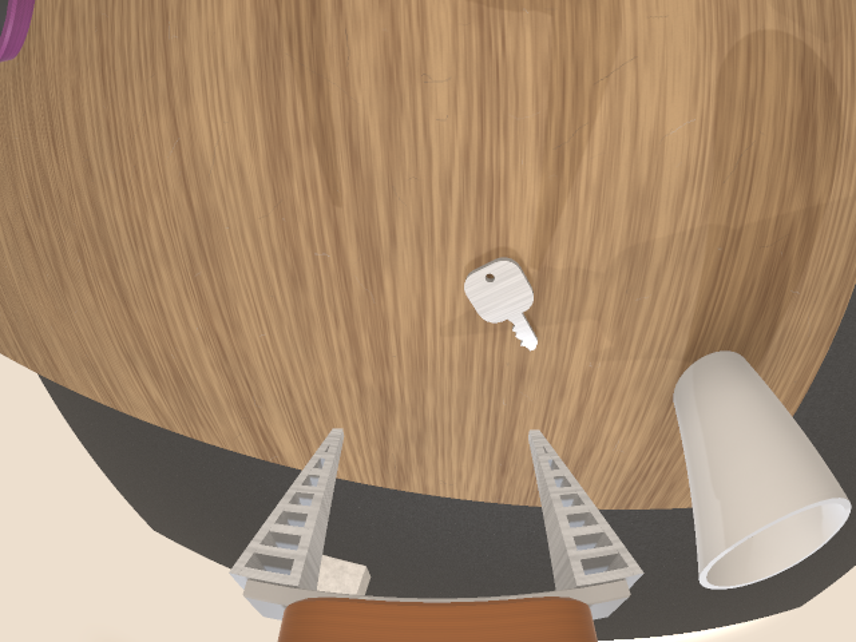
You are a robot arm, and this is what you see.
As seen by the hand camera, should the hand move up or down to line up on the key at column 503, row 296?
Go up to aim at the key at column 503, row 296.
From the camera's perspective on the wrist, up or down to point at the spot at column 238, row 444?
Needs to go down.
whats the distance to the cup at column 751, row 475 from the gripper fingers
Looks like 12.1 cm.
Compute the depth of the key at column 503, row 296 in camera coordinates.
The camera is 16.3 cm from the key at column 503, row 296.
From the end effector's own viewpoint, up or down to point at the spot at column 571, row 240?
Looks like up.
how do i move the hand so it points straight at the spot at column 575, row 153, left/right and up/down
Approximately 5.1 cm to the right and 10.3 cm up.
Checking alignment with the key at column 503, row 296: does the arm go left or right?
I'd say right.
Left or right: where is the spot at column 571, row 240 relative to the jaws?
For the spot at column 571, row 240, it's right.
